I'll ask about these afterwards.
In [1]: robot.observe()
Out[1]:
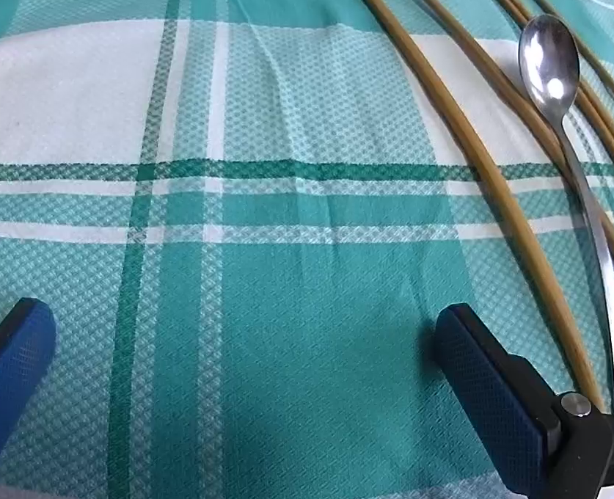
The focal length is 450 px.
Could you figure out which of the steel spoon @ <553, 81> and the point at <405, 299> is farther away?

steel spoon @ <553, 81>

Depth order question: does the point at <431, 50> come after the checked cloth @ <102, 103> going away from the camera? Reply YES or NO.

YES

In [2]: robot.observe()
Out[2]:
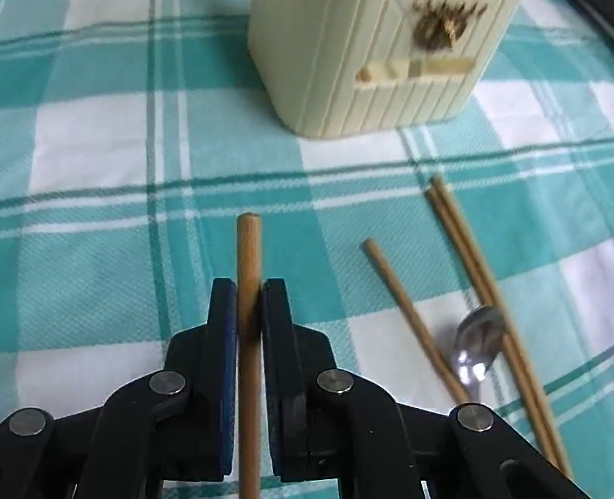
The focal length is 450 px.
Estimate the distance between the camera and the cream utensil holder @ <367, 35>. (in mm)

225

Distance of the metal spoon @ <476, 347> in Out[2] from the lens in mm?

227

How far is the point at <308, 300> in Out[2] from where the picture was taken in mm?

246

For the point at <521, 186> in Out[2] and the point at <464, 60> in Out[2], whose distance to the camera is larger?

point at <521, 186> in Out[2]

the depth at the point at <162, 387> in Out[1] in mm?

103

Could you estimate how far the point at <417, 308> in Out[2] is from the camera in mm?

255

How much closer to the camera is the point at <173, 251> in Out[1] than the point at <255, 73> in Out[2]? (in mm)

198

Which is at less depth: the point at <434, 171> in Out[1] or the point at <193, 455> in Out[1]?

point at <193, 455> in Out[1]

